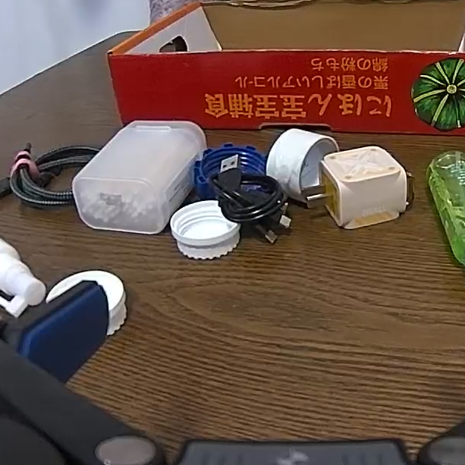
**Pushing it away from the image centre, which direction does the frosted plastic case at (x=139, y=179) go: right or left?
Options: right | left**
left

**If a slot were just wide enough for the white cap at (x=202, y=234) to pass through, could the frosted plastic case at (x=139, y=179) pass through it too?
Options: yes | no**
no

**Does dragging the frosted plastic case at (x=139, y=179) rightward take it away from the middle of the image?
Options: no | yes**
no

